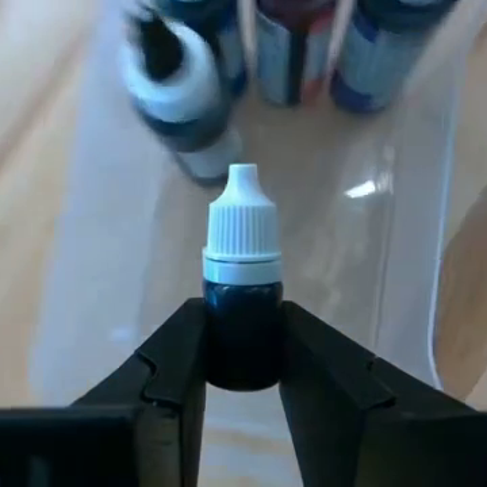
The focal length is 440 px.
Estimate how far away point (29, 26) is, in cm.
25.9
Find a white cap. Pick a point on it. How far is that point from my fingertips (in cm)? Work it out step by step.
Where the fingertips would meet: at (249, 325), depth ≈ 11.0 cm
White cap: at (244, 232), depth ≈ 9.3 cm
Forward = object depth - fingertip depth = 9.3 - 11.0 = -1.7 cm
Right of the fingertips ≈ -0.3 cm
Down from the fingertips ≈ -2.3 cm
Distance = sqrt(forward^2 + right^2 + down^2) = sqrt((-1.7)^2 + (-0.3)^2 + (-2.3)^2) = 2.9 cm
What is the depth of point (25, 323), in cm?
23.8
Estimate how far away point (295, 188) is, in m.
0.226
